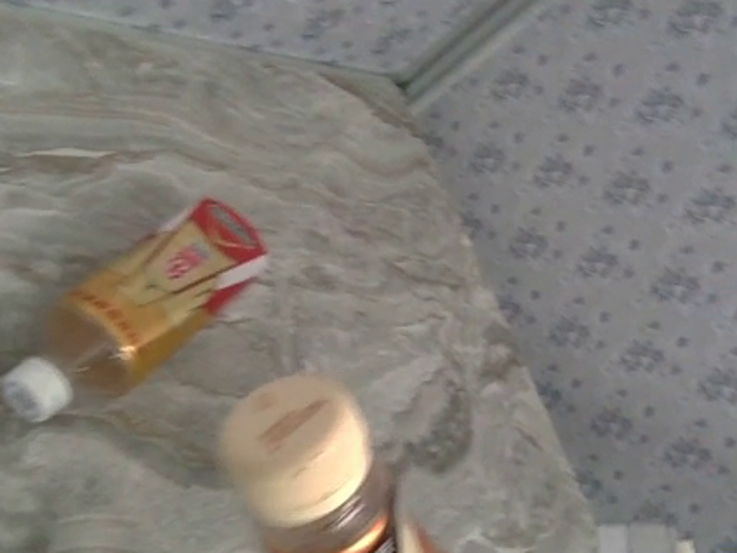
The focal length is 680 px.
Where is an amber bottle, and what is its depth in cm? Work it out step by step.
Location: (148, 301)
Endpoints: (93, 272), (166, 358)
Apparent span = √((166 − 93)² + (358 − 272)²) = 113 px
Physical span ≈ 6.2 cm
Depth = focal length × physical span ÷ apparent span = 680 × 6.2 ÷ 113 = 37.3 cm
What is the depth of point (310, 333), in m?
0.552
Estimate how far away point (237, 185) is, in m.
0.558
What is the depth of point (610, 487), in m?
0.800
